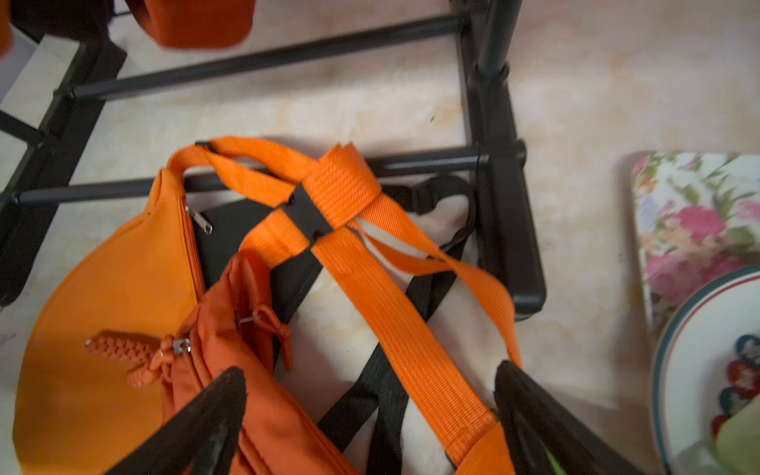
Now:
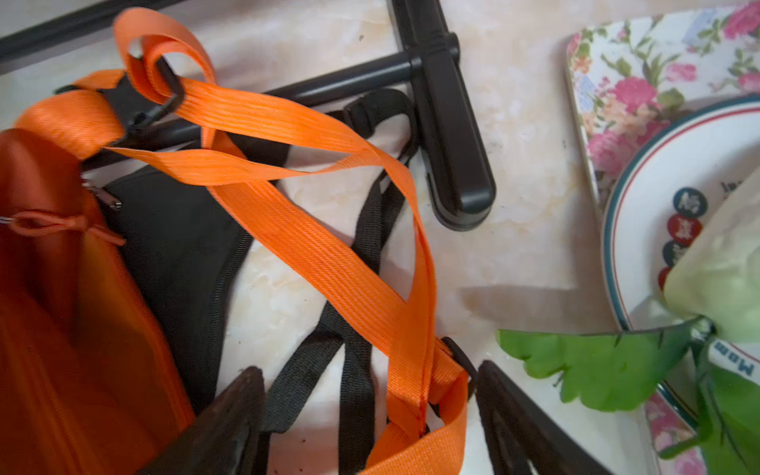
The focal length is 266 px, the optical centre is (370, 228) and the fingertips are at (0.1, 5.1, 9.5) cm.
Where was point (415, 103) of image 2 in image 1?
[475, 189]
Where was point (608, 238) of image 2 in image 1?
[660, 369]
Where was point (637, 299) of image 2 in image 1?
[686, 443]
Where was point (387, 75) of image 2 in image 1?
[455, 164]
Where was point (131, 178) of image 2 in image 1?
[223, 209]
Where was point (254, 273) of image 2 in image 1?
[307, 313]
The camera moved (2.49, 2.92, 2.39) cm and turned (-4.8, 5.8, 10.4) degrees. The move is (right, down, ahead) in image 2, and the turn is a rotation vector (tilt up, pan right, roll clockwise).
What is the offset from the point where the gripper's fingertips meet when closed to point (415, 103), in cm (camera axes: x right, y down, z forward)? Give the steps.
Match in image 1: (475, 189)
Lens distortion: small, but non-square pixels can throw off triangulation
Depth by eye ≈ 20.6 cm
Right of the camera ≈ 3.5 cm
Down from the camera ≈ -9.0 cm
Offset = (right, down, depth) − fingertips = (3.5, -9.0, 20.6) − (0.1, 5.1, 9.5) = (3.4, -14.1, 11.1) cm
Between the fingers? no
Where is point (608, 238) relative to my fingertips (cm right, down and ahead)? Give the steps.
Match in image 1: (660, 369)
Lens distortion: small, but non-square pixels can throw off triangulation
Depth by eye ≈ 15.7 cm
Right of the camera = (x − centre x) × depth ÷ focal length = (608 − 370) × 15.7 ÷ 266 = 14.0 cm
Down from the camera = (y − centre y) × depth ÷ focal length = (238 − 228) × 15.7 ÷ 266 = 0.6 cm
Offset = (right, down, depth) − fingertips = (14.0, 0.6, 15.7) − (0.1, 5.1, 9.5) = (13.9, -4.5, 6.2) cm
Between the fingers? no
